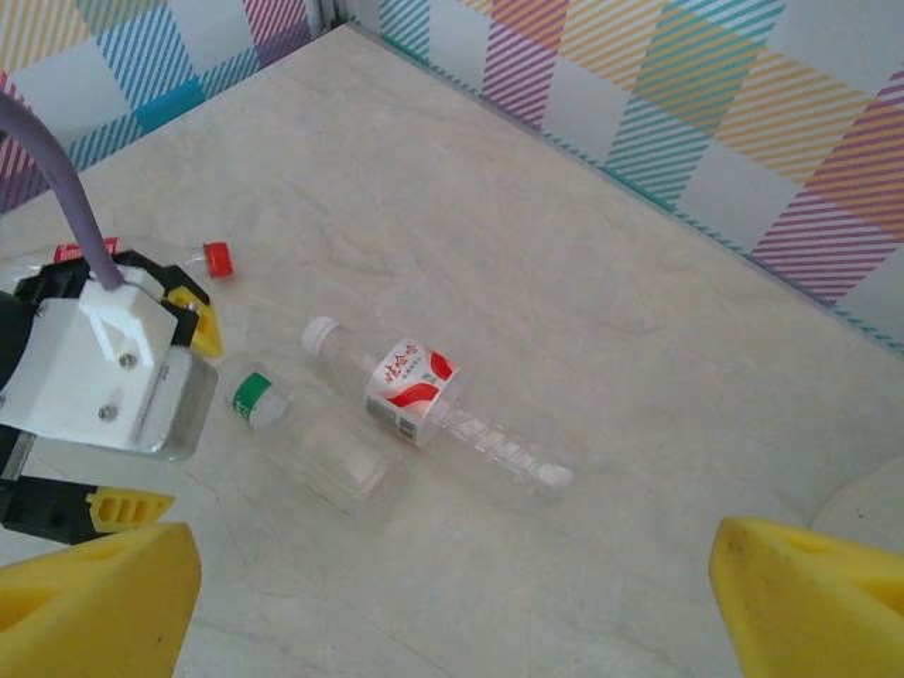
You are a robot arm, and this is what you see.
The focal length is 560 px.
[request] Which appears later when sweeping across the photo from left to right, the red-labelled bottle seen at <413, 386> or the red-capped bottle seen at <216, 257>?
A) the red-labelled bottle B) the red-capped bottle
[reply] A)
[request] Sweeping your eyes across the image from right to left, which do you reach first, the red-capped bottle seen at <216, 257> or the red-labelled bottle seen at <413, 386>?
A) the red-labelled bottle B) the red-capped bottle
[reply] A)
